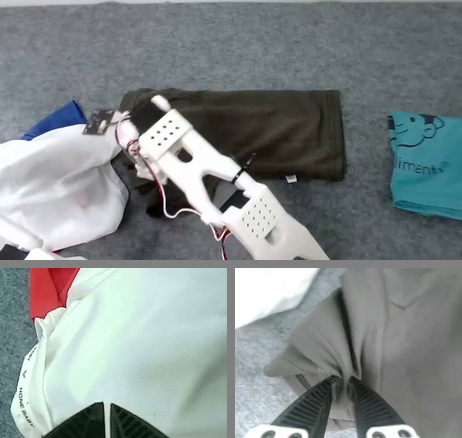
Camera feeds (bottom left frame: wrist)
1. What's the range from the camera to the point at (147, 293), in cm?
Depth: 16.1 cm.
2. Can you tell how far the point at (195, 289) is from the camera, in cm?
15.4 cm from the camera.
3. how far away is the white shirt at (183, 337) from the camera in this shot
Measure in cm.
14.6 cm from the camera.
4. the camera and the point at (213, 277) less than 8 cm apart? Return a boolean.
false
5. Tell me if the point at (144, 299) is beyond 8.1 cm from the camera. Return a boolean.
true
